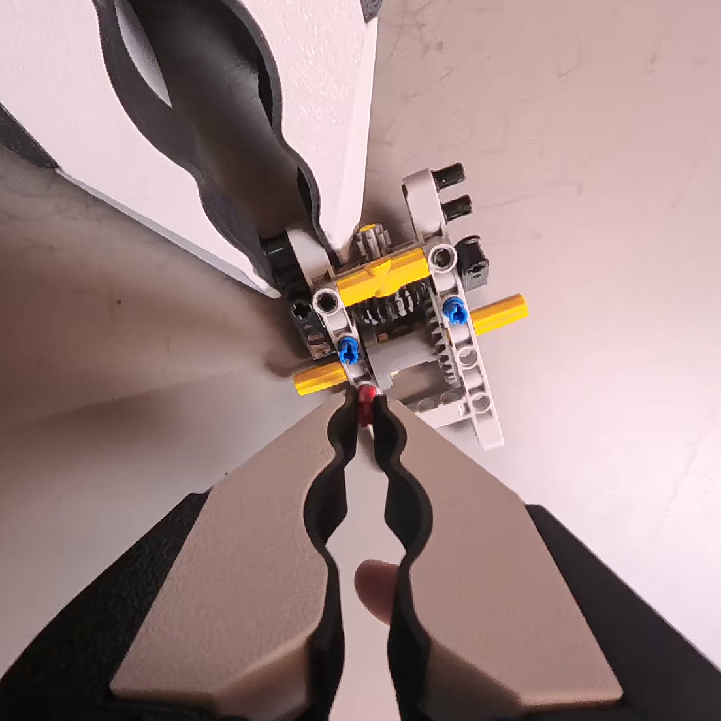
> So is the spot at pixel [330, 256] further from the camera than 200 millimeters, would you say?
no
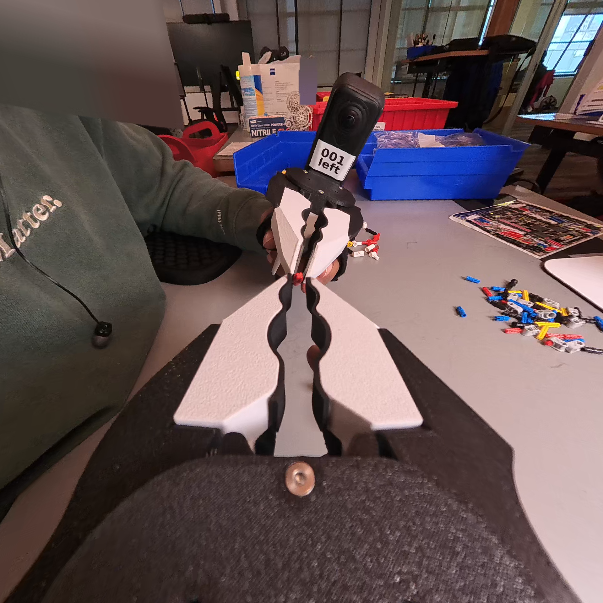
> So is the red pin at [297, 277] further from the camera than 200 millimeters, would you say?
no
